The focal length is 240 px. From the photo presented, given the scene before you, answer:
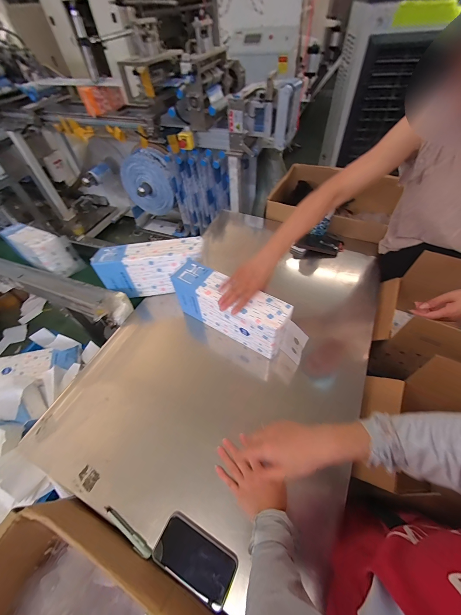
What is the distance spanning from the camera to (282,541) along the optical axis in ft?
1.303

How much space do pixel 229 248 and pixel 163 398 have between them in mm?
1201

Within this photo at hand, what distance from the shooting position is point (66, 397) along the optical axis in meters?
0.641

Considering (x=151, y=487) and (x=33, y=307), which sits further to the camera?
(x=33, y=307)

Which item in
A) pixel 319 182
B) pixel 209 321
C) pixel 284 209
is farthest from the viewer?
pixel 319 182

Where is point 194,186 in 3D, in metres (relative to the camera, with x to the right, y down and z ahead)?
(-0.229, -0.764, 1.549)

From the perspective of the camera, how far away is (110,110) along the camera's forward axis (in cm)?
137.4

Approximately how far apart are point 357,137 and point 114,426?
69.42 inches

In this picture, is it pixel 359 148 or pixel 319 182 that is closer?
pixel 319 182

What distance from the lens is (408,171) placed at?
632mm

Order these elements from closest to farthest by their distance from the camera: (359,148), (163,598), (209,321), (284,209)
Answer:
(163,598), (209,321), (284,209), (359,148)

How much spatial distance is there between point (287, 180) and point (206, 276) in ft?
2.651

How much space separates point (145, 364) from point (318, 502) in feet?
2.003

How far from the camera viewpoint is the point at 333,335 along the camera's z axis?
3.801ft

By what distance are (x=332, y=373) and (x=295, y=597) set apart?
1.009 m

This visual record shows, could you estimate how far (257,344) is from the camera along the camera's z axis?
0.658m

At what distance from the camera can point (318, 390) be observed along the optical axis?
1228 millimetres

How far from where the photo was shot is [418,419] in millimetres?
338

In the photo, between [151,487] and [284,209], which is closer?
[151,487]

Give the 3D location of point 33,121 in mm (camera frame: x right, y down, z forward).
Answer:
(-1142, -1076, 1410)

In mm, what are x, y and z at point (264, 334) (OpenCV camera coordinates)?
(83, 65, 593)

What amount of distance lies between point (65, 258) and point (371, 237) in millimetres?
1185

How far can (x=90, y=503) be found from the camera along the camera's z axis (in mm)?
503
